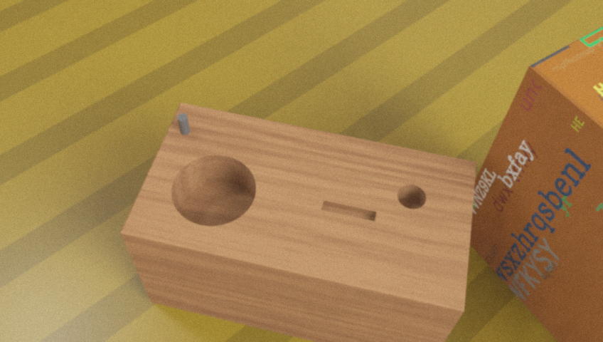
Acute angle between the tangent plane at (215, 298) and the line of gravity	0 deg
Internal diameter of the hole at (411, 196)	11mm
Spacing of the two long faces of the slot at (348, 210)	4mm
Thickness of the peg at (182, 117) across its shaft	4mm
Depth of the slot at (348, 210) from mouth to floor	4mm
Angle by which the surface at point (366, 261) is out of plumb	90 deg
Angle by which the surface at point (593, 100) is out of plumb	90 deg
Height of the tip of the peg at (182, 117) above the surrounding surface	9mm
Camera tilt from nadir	35 deg
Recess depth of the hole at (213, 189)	19mm
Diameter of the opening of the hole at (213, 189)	32mm
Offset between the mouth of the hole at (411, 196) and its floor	10mm
